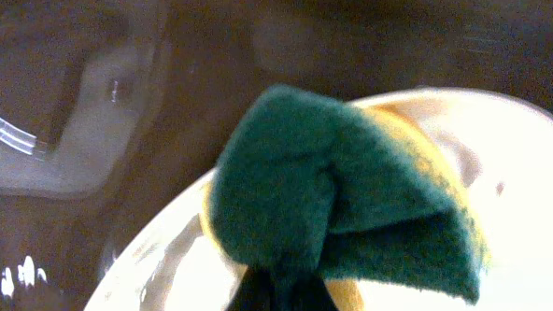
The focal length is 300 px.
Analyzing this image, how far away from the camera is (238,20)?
7.5 centimetres

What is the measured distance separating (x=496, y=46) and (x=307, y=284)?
94 millimetres

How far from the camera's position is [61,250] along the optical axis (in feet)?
0.28

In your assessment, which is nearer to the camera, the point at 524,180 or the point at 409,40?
the point at 409,40

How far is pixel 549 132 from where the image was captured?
110 mm

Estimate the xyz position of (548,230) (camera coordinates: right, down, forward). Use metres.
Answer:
(0.115, 0.032, 0.123)

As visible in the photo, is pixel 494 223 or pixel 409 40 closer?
pixel 409 40

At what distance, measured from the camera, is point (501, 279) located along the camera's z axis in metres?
0.13

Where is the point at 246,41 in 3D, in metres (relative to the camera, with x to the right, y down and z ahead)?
(-0.008, -0.029, 0.078)

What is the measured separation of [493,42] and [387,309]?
110 millimetres

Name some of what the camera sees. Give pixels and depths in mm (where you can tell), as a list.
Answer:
- plate (532,176): 113 mm
- sponge (349,194)

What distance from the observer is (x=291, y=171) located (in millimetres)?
87

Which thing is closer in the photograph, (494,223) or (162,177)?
(162,177)

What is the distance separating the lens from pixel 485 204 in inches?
4.60

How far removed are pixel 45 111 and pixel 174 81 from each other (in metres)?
0.03

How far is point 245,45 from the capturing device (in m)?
0.08

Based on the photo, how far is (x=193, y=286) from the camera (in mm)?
102

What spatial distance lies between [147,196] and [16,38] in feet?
0.15
